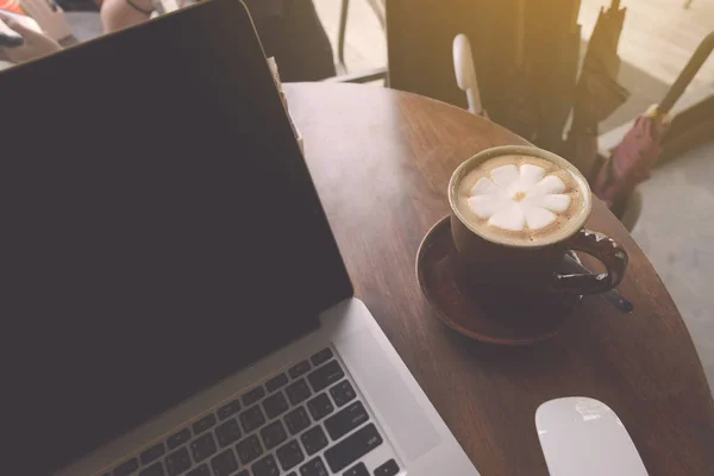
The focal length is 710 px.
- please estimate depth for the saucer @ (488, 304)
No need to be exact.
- Its depth is about 48 cm.
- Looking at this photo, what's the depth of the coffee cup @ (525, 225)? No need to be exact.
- The camera is 44 cm from the coffee cup @ (525, 225).
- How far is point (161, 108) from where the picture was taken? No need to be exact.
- 37 cm, roughly.
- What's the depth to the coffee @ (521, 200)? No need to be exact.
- That's 45 cm.
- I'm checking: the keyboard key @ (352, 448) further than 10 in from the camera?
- Yes
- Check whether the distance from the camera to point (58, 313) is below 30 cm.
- No
